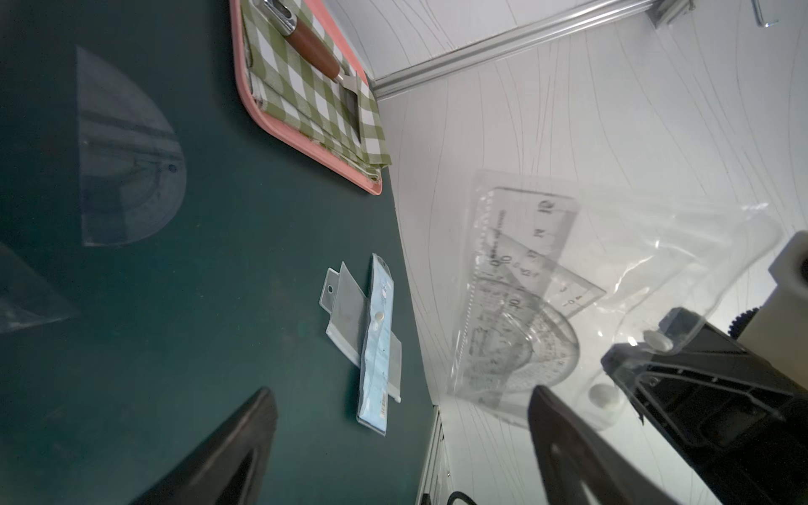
- Where do I need to move, side to side and up and down, to be pointing at the pink tray at pixel x=273, y=127? No need to be exact.
- left 4 inches; up 2 inches
- What distance along the pointing axis separates the jaws from the pink tray at pixel x=273, y=127? No need to be exact.
- 8 inches
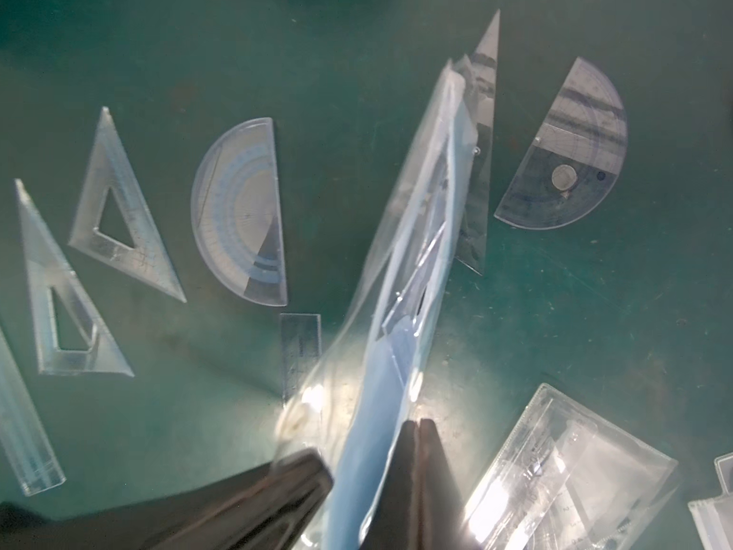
- Where do I need to move, side to side and up and down, to be pointing at the half-round protractor at pixel x=566, y=176? No need to be exact.
- right 3 inches; up 2 inches
- What distance along the pointing axis separates the jaws from the half-round protractor at pixel x=566, y=176? No need to be exact.
- 4 inches
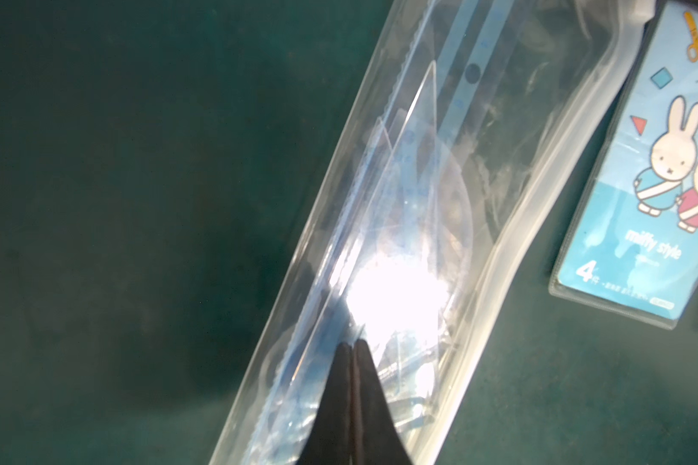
- Where do I need to move, side to side and up and down, to be pointing at the blue rabbit card at pixel x=669, y=188? No need to be exact.
- right 5 inches; up 1 inch
- What distance along the pointing axis separates the jaws from the blue rabbit card at pixel x=669, y=188? No need to be exact.
- 2 inches
